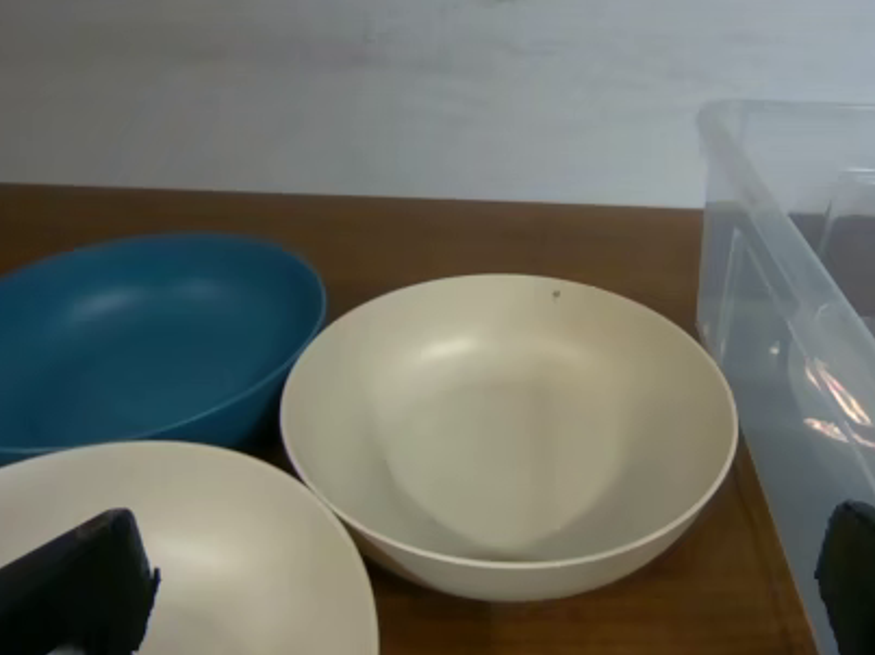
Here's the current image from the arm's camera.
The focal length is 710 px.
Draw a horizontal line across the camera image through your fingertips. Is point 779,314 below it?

No.

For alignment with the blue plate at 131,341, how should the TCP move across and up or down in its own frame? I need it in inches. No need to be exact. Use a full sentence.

In gripper coordinates, pointing the fingers straight at the blue plate at 131,341 calls for a shift of 9in to the left and 6in down.

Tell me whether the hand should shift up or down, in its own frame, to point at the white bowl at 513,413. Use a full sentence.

For pointing at the white bowl at 513,413, the required vertical shift in the gripper's own frame is down.

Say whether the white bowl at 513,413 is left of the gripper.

no

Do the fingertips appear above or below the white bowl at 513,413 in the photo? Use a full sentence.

In the photo, the fingertips are below the white bowl at 513,413.

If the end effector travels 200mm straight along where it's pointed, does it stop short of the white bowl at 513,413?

yes

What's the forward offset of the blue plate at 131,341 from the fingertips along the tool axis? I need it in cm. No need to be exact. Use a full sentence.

Only counting the approach direction, the blue plate at 131,341 is forward of the fingertip plane by 30cm.

